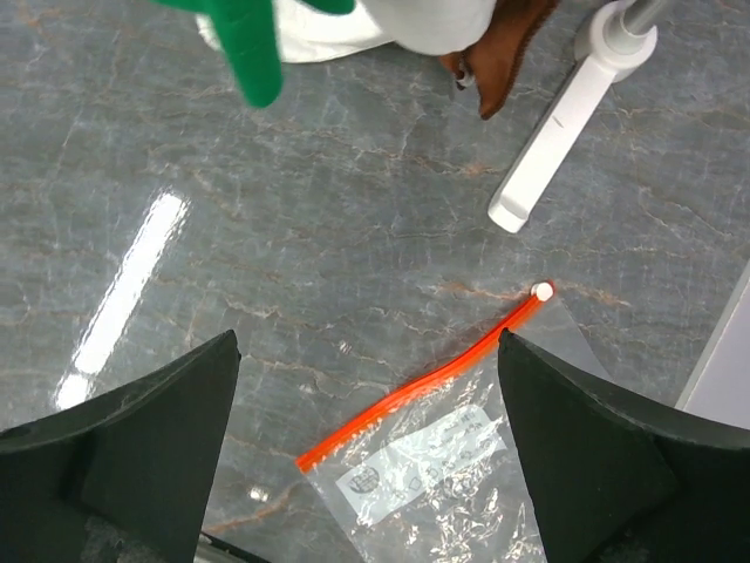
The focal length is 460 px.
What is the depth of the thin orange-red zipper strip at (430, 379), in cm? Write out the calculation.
Actual span ≈ 24.2 cm
Edge pixels: (301, 469), (543, 302)
Span in pixels = √((543 - 301)² + (469 - 302)²) = 294 px
Distance = focal length × actual span / span in pixels = 460 × 24.2 / 294 = 37.9 cm
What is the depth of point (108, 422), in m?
0.08
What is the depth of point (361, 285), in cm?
37.8
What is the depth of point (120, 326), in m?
0.36
